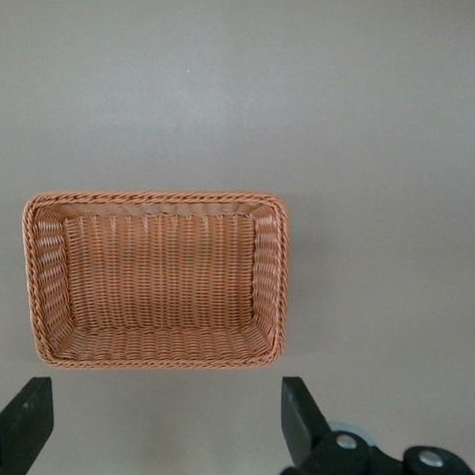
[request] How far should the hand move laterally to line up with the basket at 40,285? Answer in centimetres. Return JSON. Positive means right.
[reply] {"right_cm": -19.5}
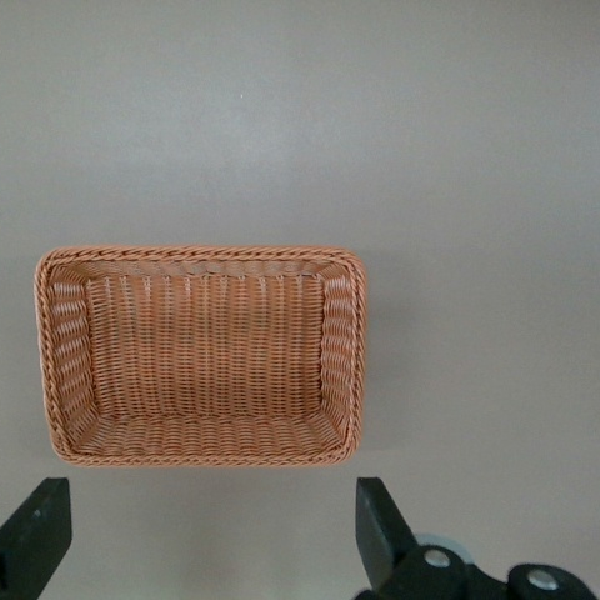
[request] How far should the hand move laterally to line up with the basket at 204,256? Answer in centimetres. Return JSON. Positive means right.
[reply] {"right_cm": -3.2}
